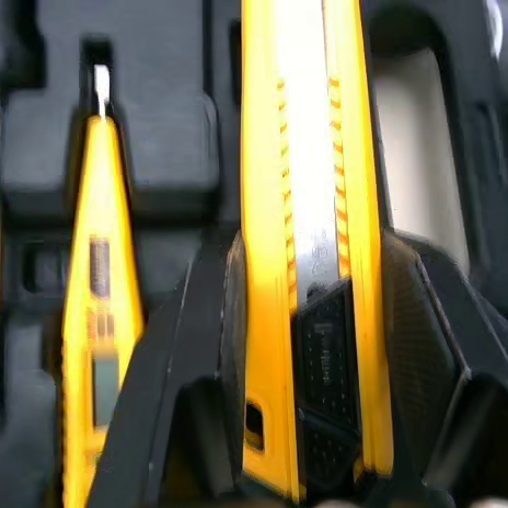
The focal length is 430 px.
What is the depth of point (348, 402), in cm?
8.5
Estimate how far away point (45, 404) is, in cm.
9.6
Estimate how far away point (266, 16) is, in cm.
9.8
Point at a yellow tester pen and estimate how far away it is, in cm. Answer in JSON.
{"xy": [103, 323], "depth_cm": 9.8}
